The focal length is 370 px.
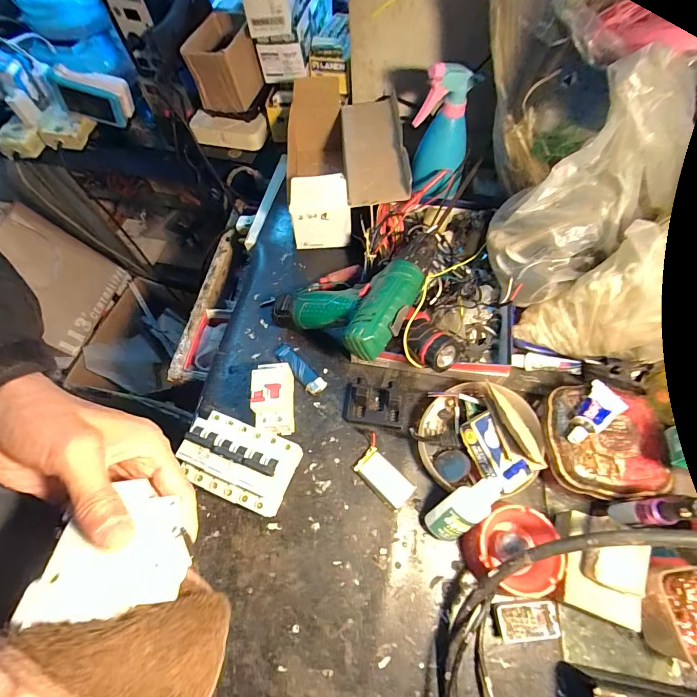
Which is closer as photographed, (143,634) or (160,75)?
(143,634)

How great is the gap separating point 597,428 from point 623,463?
0.140 feet

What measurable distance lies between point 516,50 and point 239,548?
2.021 feet

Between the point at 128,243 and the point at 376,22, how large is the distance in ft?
2.895

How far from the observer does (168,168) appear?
78.2 centimetres

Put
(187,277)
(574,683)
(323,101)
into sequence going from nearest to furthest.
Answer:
(574,683), (323,101), (187,277)

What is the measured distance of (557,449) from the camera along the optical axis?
0.399 m

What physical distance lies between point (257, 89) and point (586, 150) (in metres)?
0.594

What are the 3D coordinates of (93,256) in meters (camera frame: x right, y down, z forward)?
(-0.746, -0.268, 1.096)

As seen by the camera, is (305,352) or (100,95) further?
(100,95)

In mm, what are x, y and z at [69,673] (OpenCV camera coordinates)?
(-127, 148, 170)

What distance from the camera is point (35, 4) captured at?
29.82 inches

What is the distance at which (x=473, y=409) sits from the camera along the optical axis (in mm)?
441

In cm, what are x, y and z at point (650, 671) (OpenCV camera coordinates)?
(28.2, 30.1, 34.9)

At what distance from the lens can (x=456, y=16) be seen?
567 millimetres

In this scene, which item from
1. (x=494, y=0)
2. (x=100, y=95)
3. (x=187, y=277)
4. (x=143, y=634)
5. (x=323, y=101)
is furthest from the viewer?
(x=187, y=277)

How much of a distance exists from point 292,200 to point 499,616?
530 mm

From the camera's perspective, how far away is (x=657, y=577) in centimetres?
35.8

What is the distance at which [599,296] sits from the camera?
390mm

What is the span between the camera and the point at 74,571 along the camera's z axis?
0.200m

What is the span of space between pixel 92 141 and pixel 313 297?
673mm

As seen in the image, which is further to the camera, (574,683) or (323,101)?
(323,101)

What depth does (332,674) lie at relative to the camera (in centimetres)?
35.7
